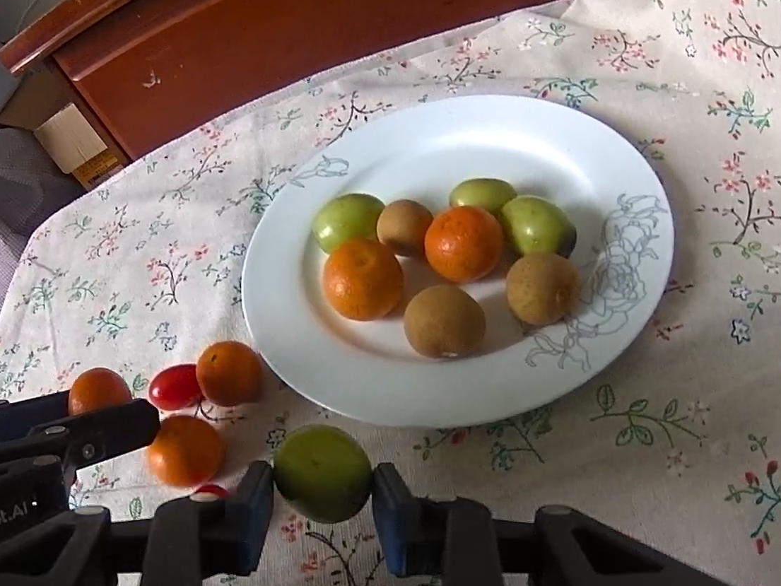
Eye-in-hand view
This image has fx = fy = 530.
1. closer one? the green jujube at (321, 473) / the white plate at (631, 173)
green jujube
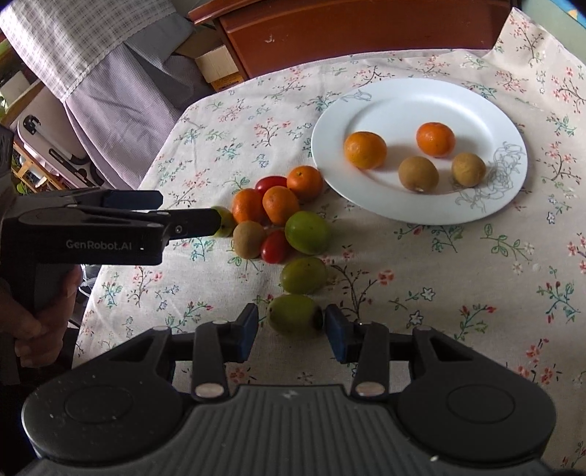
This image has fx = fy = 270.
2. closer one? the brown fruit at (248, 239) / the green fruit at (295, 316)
green fruit
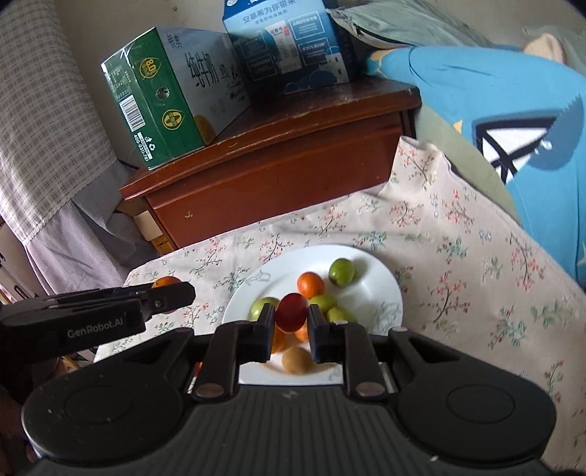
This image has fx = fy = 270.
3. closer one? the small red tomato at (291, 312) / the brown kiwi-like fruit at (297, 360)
small red tomato
